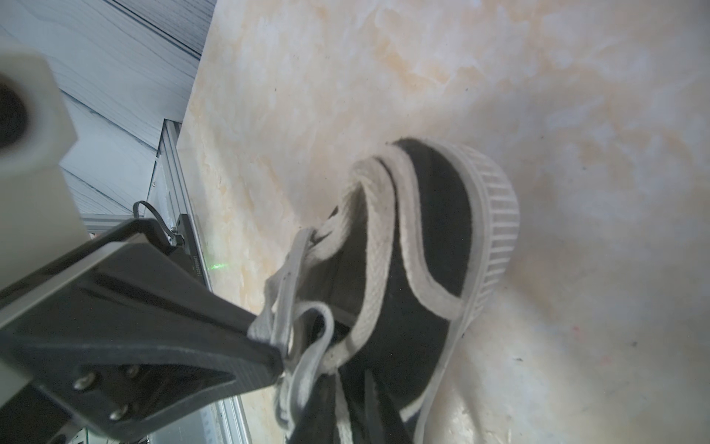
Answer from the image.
The z-distance from the camera to pixel <601, 165> is 9.7 centimetres.
The distance from pixel <308, 69> to pixel <306, 265> is 18.3 centimetres.
Between pixel <306, 265> and pixel <159, 14>, the more distant from the lens is pixel <159, 14>.
Comparing pixel <308, 69> and pixel <196, 353>, the more distant object is pixel <308, 69>.
